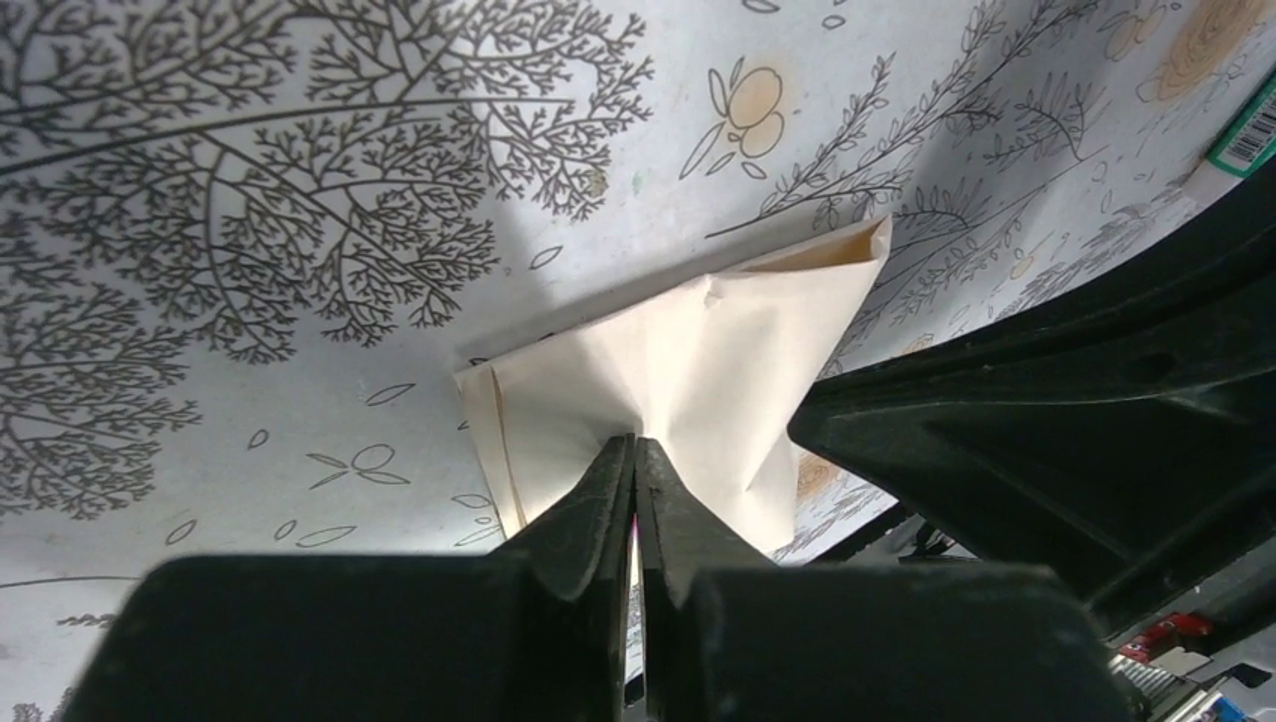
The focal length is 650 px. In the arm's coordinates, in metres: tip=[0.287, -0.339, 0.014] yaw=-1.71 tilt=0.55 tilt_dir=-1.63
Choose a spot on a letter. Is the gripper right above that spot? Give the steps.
Letter: pixel (677, 361)
Where the gripper would land: (626, 441)
Offset right in the picture ≈ 0.011 m
Offset up in the picture ≈ 0.024 m
Picture right, in the arm's axes = (cos(yaw), sin(yaw)) = (cos(-1.71), sin(-1.71)) = (-0.139, -0.990)
Picture up, in the arm's axes = (-sin(yaw), cos(yaw)) = (0.990, -0.139)
Move = offset right * picture right + offset up * picture up = 0.011 * (-0.139, -0.990) + 0.024 * (0.990, -0.139) = (0.022, -0.014) m
Target = tip + move = (0.287, -0.339) + (0.022, -0.014) = (0.309, -0.353) m
Length of the move = sqrt(0.022^2 + (-0.014)^2) = 0.026 m
Lined up (within 0.02 m)? 0.026 >= 0.02, so no
